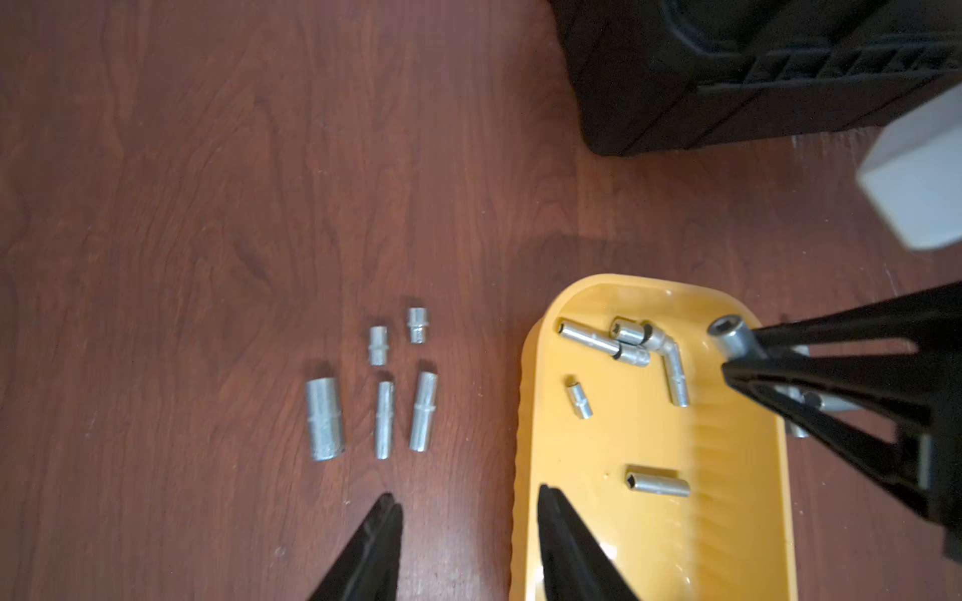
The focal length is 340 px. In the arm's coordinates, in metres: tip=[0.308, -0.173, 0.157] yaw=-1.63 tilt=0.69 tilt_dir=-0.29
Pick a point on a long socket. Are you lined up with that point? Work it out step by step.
Long socket: at (426, 395)
Spot straight below the gripper: (436, 425)
Error right in the image ≈ -0.008 m
Error up in the image ≈ 0.020 m
Image right, in the arm's axes = (cos(yaw), sin(yaw)) = (cos(-1.63), sin(-1.63)) = (-0.059, -0.998)
Image up, in the arm's axes = (-sin(yaw), cos(yaw)) = (0.998, -0.059)
Move = error right × image right + error up × image up = -0.008 × (-0.059, -0.998) + 0.020 × (0.998, -0.059) = (0.020, 0.007) m
Target = tip + move = (0.308, -0.173) + (0.020, 0.007) = (0.328, -0.166) m
Length of the move = √(0.020² + 0.007²) = 0.021 m
Lined up (within 0.02 m)? 0.021 ≥ 0.02, so no
